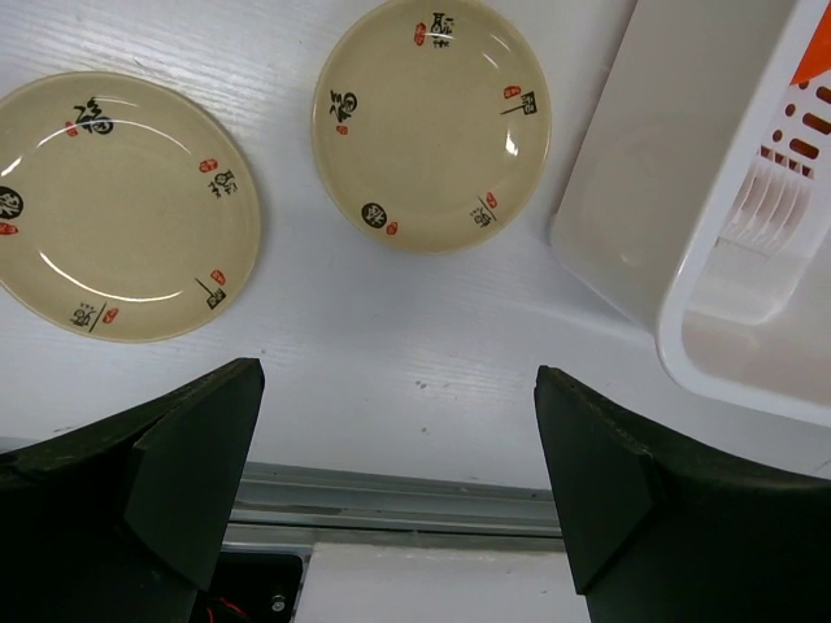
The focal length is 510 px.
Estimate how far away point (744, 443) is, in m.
0.50
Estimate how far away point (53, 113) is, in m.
0.27
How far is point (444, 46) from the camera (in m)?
0.30
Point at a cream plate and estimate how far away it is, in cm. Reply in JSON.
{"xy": [131, 207], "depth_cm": 29.6}
